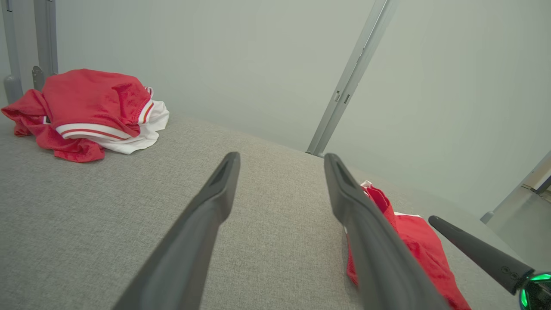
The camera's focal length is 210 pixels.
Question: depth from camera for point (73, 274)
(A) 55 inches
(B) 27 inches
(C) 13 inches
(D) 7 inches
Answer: (D)

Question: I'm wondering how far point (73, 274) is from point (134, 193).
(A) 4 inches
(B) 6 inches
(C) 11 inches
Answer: (A)

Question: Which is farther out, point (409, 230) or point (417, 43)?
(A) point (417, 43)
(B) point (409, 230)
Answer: (A)

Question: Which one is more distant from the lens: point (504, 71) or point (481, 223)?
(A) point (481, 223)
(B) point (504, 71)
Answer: (B)

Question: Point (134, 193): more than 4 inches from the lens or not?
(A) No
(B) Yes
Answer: (B)

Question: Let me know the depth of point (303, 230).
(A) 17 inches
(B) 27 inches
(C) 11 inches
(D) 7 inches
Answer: (C)

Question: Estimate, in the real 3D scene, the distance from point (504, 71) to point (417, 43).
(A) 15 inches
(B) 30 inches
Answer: (A)

